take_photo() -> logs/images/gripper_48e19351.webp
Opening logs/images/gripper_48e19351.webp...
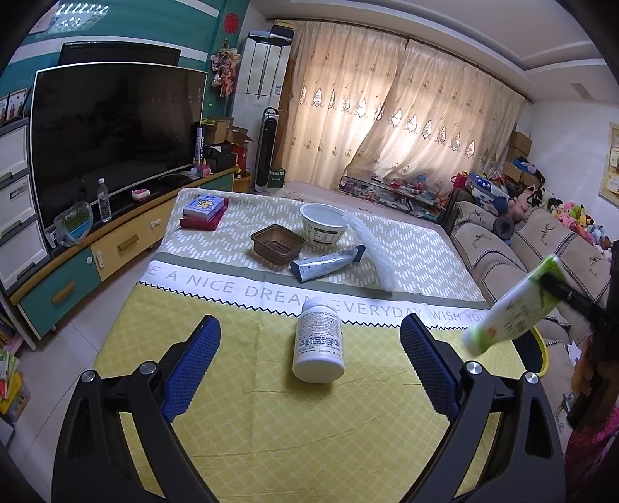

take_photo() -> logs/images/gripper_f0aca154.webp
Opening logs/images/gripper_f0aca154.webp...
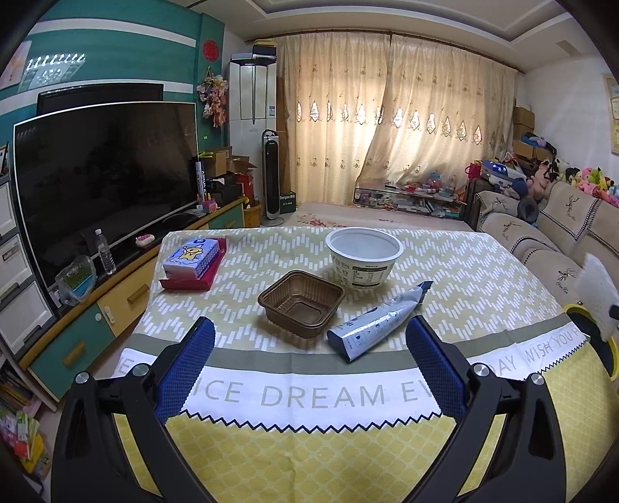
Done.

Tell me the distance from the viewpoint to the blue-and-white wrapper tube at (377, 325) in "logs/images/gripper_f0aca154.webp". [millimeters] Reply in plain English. By my estimate, the blue-and-white wrapper tube at (377, 325) in "logs/images/gripper_f0aca154.webp" is 202 mm from the camera.
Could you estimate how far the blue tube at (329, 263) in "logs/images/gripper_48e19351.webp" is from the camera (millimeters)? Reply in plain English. The distance from the camera to the blue tube at (329, 263) in "logs/images/gripper_48e19351.webp" comes out to 350 mm.
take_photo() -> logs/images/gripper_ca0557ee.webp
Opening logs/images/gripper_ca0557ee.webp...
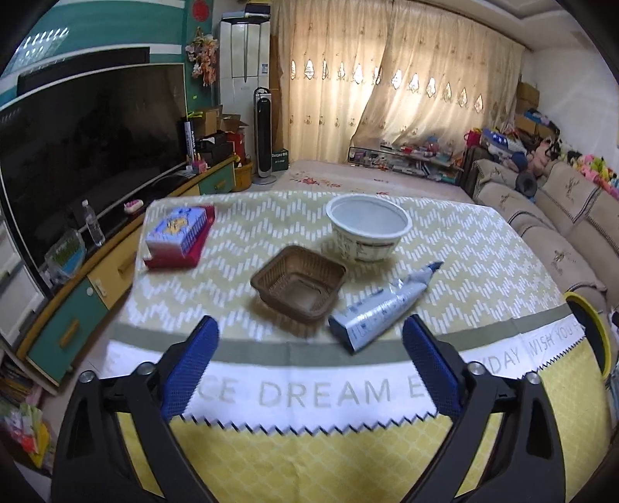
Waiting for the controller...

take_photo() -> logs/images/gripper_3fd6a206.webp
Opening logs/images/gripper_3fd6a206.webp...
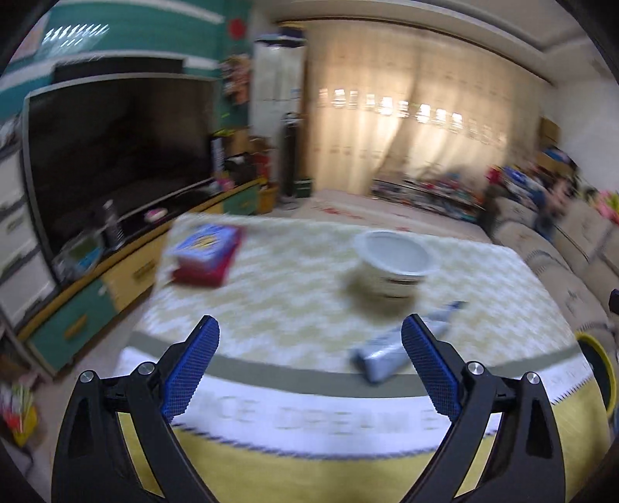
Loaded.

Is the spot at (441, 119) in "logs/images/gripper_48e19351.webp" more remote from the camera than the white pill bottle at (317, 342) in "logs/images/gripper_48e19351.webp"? Yes.
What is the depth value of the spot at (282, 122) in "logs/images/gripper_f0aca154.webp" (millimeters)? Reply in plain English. Seen from the camera, the spot at (282, 122) in "logs/images/gripper_f0aca154.webp" lies at a depth of 2481 mm.
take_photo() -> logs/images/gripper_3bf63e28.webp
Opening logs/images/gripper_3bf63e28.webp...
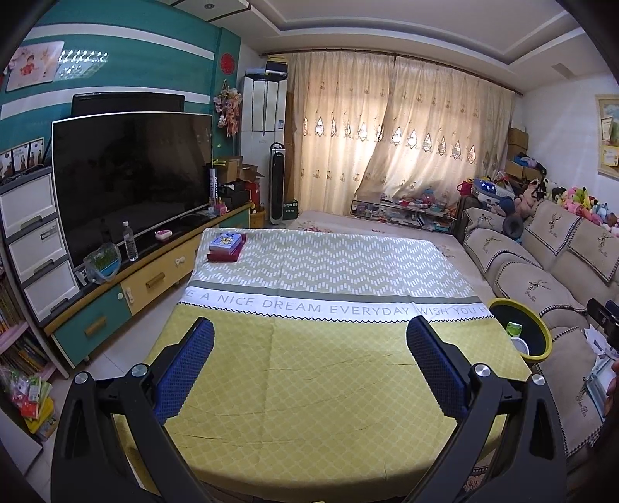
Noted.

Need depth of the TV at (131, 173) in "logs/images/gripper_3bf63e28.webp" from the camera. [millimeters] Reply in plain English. The z-distance from the camera to the TV at (131, 173) in "logs/images/gripper_3bf63e28.webp" is 1168 mm.
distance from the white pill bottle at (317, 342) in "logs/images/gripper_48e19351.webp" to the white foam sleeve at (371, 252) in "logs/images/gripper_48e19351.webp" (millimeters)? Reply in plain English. From the white pill bottle at (317, 342) in "logs/images/gripper_48e19351.webp" to the white foam sleeve at (371, 252) in "logs/images/gripper_48e19351.webp" it is 180 mm.
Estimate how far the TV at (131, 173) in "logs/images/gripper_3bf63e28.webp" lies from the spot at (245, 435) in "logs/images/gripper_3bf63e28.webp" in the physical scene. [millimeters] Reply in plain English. Measured in 3D, the distance from the spot at (245, 435) in "logs/images/gripper_3bf63e28.webp" to the TV at (131, 173) in "logs/images/gripper_3bf63e28.webp" is 1624 mm.
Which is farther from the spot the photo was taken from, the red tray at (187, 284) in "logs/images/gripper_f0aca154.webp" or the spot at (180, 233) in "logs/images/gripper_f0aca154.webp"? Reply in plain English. Comparing the spot at (180, 233) in "logs/images/gripper_f0aca154.webp" and the red tray at (187, 284) in "logs/images/gripper_f0aca154.webp", the more distant object is the spot at (180, 233) in "logs/images/gripper_f0aca154.webp".
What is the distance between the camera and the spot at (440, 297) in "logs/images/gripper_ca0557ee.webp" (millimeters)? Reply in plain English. In camera coordinates, the spot at (440, 297) in "logs/images/gripper_ca0557ee.webp" has a depth of 221 mm.
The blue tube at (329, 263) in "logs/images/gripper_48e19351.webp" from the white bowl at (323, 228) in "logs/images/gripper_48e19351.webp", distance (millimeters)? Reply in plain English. The blue tube at (329, 263) in "logs/images/gripper_48e19351.webp" and the white bowl at (323, 228) in "logs/images/gripper_48e19351.webp" are 66 mm apart.
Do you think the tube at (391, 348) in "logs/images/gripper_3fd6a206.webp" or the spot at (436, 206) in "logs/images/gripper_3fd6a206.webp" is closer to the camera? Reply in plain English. Of the tube at (391, 348) in "logs/images/gripper_3fd6a206.webp" and the spot at (436, 206) in "logs/images/gripper_3fd6a206.webp", the lower depth value goes to the tube at (391, 348) in "logs/images/gripper_3fd6a206.webp".
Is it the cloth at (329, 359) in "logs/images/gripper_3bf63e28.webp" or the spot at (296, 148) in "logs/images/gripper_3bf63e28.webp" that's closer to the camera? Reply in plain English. Depth-wise, of the cloth at (329, 359) in "logs/images/gripper_3bf63e28.webp" and the spot at (296, 148) in "logs/images/gripper_3bf63e28.webp", the nearer is the cloth at (329, 359) in "logs/images/gripper_3bf63e28.webp".
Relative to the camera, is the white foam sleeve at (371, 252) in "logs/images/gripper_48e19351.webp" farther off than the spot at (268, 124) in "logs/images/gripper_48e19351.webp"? No.
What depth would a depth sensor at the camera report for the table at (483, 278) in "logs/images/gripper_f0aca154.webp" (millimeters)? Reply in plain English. The table at (483, 278) in "logs/images/gripper_f0aca154.webp" is at a depth of 295 mm.
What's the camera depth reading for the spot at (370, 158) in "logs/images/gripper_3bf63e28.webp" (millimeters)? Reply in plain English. The spot at (370, 158) in "logs/images/gripper_3bf63e28.webp" has a depth from the camera of 2747 mm.
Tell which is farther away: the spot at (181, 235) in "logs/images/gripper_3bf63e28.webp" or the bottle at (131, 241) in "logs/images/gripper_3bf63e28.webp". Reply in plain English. From the camera's viewpoint, the farther of the spot at (181, 235) in "logs/images/gripper_3bf63e28.webp" and the bottle at (131, 241) in "logs/images/gripper_3bf63e28.webp" is the spot at (181, 235) in "logs/images/gripper_3bf63e28.webp".
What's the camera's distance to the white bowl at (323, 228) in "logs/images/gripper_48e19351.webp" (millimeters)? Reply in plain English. The range from the camera to the white bowl at (323, 228) in "logs/images/gripper_48e19351.webp" is 385 mm.
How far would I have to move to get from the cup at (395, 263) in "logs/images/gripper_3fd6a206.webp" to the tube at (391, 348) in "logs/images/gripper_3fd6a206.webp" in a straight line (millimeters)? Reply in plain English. The Euclidean distance from the cup at (395, 263) in "logs/images/gripper_3fd6a206.webp" to the tube at (391, 348) in "logs/images/gripper_3fd6a206.webp" measures 97 mm.
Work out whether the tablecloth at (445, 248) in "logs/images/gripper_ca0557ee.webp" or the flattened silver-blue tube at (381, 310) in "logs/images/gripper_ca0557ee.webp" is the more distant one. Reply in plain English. Of the tablecloth at (445, 248) in "logs/images/gripper_ca0557ee.webp" and the flattened silver-blue tube at (381, 310) in "logs/images/gripper_ca0557ee.webp", the camera is farther from the tablecloth.
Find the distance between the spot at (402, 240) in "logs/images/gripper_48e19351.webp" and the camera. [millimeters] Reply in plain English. The distance from the camera to the spot at (402, 240) in "logs/images/gripper_48e19351.webp" is 504 mm.
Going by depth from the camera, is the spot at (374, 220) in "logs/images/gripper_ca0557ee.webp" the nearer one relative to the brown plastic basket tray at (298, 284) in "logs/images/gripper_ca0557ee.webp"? No.
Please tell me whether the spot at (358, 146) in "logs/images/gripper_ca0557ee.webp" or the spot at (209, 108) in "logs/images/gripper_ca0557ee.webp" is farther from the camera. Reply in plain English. Of the spot at (358, 146) in "logs/images/gripper_ca0557ee.webp" and the spot at (209, 108) in "logs/images/gripper_ca0557ee.webp", the one sitting further away is the spot at (358, 146) in "logs/images/gripper_ca0557ee.webp".
